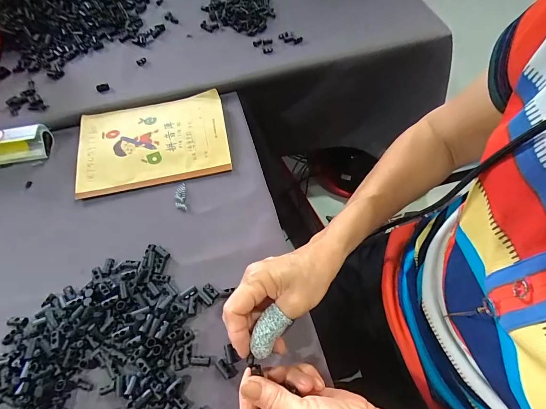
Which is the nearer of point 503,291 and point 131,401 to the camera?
point 503,291

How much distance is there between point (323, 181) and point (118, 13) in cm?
59.7

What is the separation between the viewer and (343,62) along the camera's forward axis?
1.635 feet

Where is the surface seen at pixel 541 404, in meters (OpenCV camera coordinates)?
(0.176, 0.131, 0.201)

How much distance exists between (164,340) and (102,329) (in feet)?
0.222

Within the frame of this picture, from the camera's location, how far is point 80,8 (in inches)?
22.58

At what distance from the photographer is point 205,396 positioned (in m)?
0.292

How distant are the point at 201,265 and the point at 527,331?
0.295 metres

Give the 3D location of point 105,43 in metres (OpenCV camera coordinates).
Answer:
(-0.303, -0.291, 0.555)

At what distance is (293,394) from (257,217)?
0.641 ft

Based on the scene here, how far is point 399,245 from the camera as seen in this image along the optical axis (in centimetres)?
40.6

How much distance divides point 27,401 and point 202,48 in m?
0.514

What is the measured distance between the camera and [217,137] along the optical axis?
0.438 metres

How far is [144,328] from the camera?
0.305 meters

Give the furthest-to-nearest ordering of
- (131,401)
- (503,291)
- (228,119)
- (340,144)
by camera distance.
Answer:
(340,144) → (228,119) → (131,401) → (503,291)

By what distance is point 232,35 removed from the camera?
535 millimetres

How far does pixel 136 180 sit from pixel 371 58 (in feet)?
1.362

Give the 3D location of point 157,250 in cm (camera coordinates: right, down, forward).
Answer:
(-13.5, 5.4, 36.0)

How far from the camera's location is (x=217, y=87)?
1.577 ft

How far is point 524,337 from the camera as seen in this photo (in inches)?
8.37

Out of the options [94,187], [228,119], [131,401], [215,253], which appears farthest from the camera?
[228,119]

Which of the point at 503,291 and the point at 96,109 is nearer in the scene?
the point at 503,291

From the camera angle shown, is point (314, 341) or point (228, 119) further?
point (228, 119)
